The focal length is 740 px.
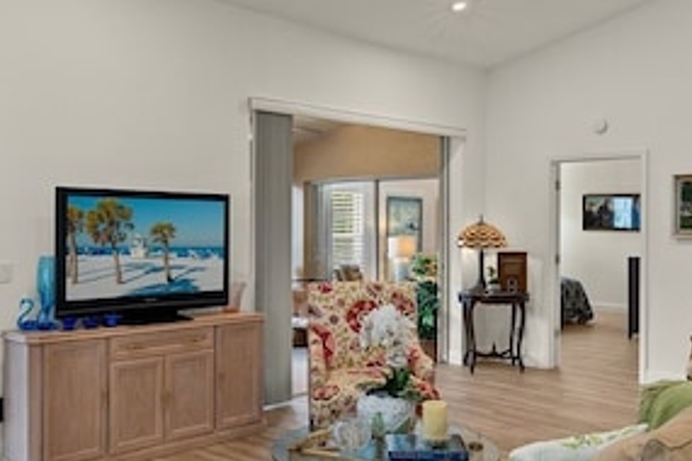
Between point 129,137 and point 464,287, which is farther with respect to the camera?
point 464,287

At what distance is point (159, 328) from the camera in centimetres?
442

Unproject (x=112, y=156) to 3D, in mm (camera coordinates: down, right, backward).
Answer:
(-467, -1464, -4684)

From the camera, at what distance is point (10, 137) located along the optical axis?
4.25m

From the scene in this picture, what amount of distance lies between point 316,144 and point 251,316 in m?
4.67

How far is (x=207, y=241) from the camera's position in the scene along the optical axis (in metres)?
4.95

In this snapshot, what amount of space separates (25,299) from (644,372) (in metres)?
4.91

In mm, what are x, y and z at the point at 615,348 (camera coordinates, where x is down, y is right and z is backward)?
(1324, 3035, -8181)

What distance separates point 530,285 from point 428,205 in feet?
7.78

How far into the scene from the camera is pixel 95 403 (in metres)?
4.14

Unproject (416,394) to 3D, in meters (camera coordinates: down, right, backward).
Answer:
(0.84, 0.36, -3.75)

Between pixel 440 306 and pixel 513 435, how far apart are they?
265 cm

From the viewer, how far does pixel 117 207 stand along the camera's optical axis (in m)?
4.50

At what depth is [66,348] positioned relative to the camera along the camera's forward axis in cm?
402

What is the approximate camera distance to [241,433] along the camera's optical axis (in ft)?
15.8

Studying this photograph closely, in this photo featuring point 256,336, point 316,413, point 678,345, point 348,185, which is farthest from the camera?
point 348,185

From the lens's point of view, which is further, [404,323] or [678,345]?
[678,345]

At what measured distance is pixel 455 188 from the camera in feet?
24.2

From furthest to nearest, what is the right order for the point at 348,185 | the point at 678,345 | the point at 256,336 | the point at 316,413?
the point at 348,185 > the point at 678,345 > the point at 256,336 > the point at 316,413

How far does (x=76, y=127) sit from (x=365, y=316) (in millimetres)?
2113

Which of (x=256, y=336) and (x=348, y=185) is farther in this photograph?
(x=348, y=185)

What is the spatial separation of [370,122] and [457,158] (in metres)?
1.32

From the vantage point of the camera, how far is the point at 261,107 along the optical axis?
18.0ft
